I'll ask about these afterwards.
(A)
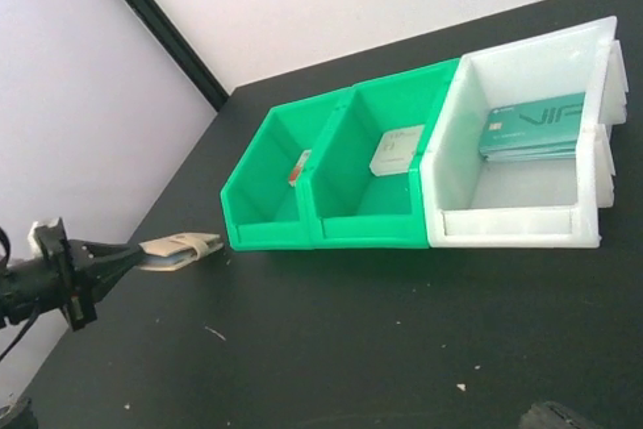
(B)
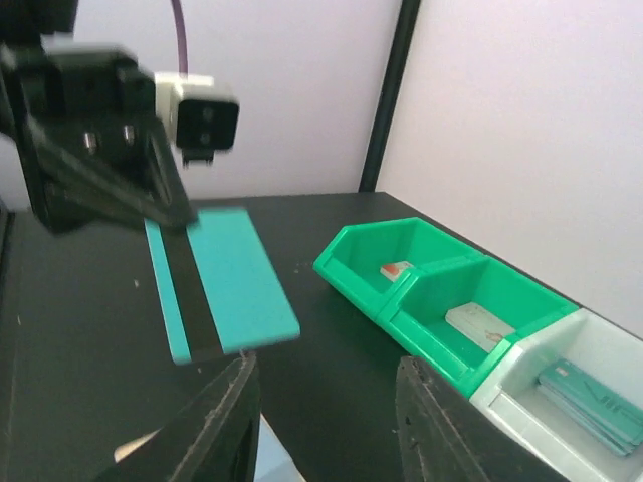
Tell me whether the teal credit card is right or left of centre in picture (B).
left

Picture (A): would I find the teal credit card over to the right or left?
right

